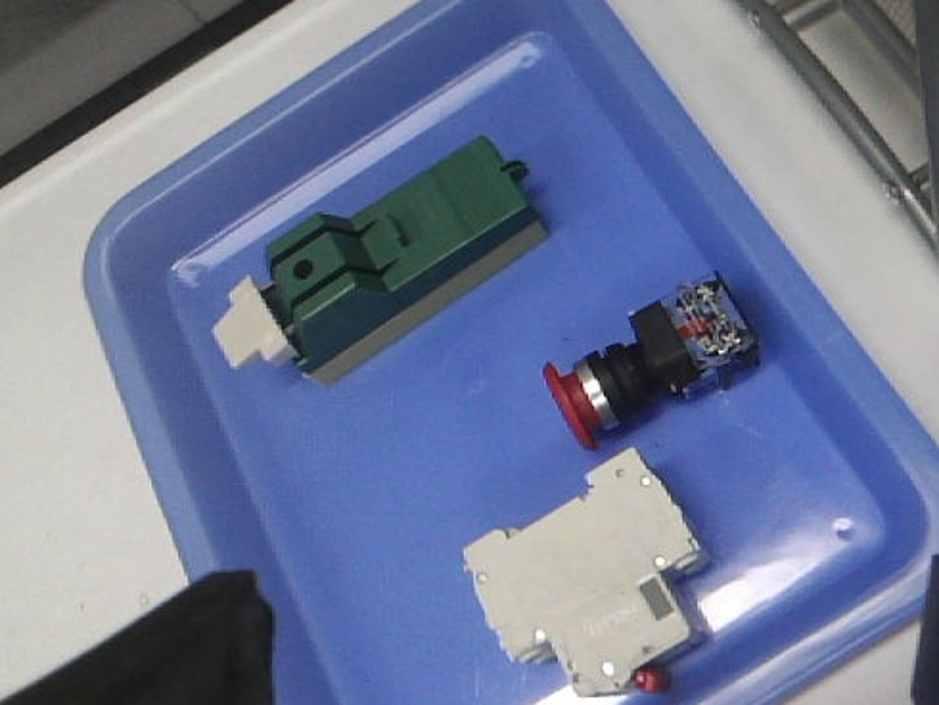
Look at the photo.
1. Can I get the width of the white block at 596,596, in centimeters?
around 7.4 centimeters
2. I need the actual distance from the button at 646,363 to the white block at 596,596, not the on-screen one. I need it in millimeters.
around 86 millimeters
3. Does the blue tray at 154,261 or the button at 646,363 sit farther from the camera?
the blue tray
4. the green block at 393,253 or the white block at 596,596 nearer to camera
the white block
